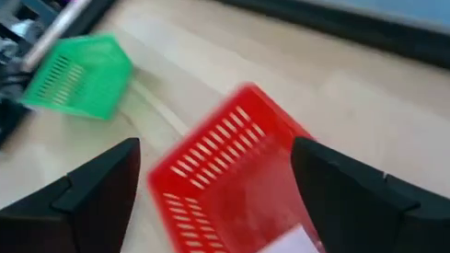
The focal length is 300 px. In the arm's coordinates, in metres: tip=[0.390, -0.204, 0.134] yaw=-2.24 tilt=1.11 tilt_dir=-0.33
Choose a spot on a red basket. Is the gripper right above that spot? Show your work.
Red basket: at (225, 193)
Spot straight below the gripper: (321, 231)
Gap right in the picture ≈ -0.068 m
Gap up in the picture ≈ 0.038 m
Picture right, in the arm's axes = (cos(yaw), sin(yaw)) = (cos(-2.24), sin(-2.24)) = (-0.620, -0.784)
Picture up, in the arm's axes = (-sin(yaw), cos(yaw)) = (0.784, -0.620)
Move = gap right × picture right + gap up × picture up = -0.068 × (-0.620, -0.784) + 0.038 × (0.784, -0.620) = (0.072, 0.030) m
Target = tip + move = (0.390, -0.204) + (0.072, 0.030) = (0.462, -0.174) m
Distance to move = √(0.072² + 0.030²) = 0.078 m
Lined up (within 0.02 m)? 0.078 ≥ 0.02, so no
